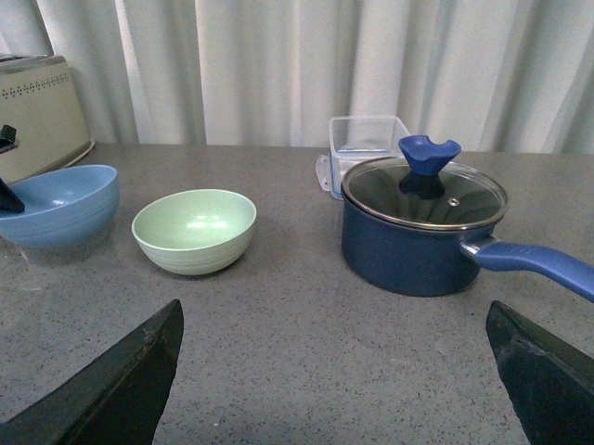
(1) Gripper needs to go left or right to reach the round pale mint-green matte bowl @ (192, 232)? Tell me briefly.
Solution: Pretty sure it's left.
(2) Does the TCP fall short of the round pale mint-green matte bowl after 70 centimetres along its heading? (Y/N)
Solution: N.
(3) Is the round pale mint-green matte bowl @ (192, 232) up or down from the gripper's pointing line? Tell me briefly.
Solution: It's down in the gripper's frame.
